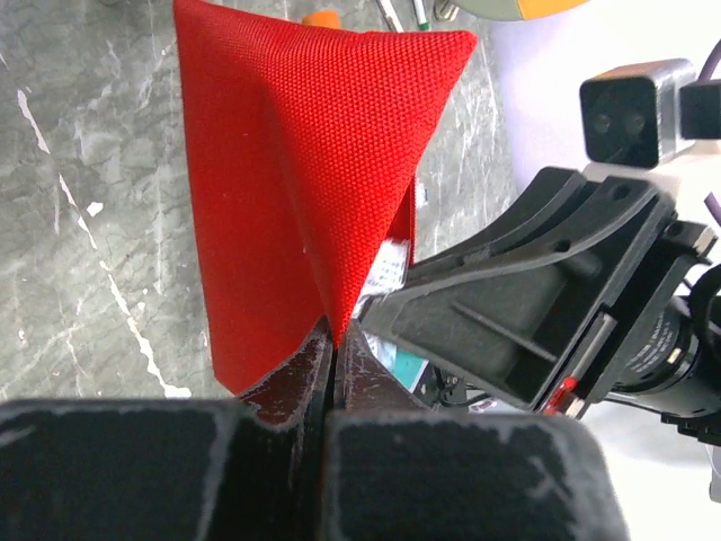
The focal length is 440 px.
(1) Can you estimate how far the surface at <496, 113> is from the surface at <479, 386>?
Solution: 56 centimetres.
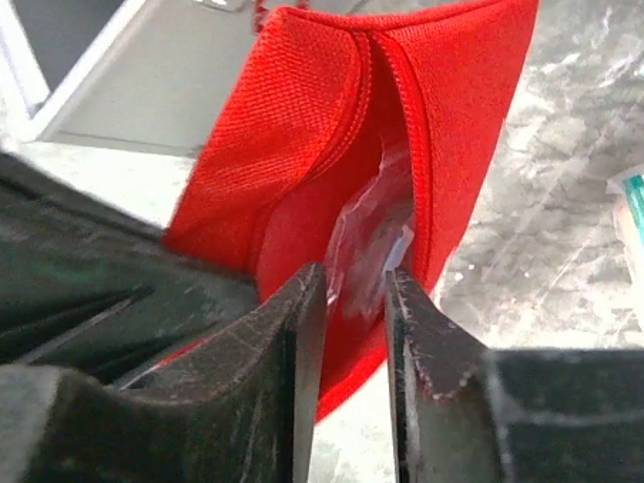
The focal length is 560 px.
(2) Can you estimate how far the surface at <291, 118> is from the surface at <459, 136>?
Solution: 5 centimetres.
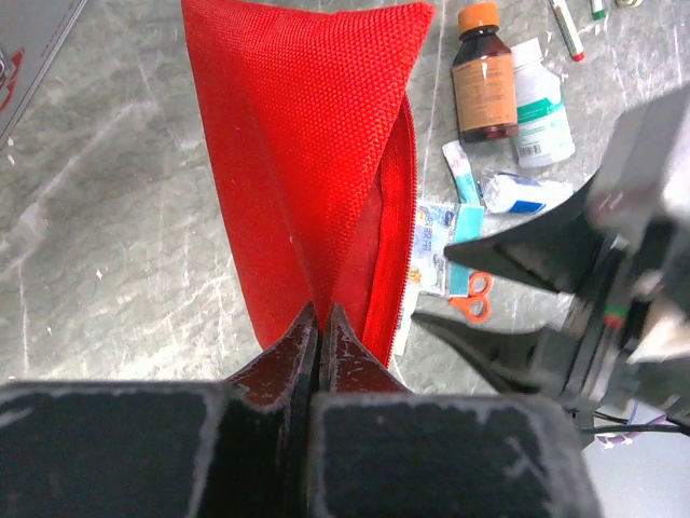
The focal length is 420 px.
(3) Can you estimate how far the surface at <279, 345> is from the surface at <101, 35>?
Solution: 22 centimetres.
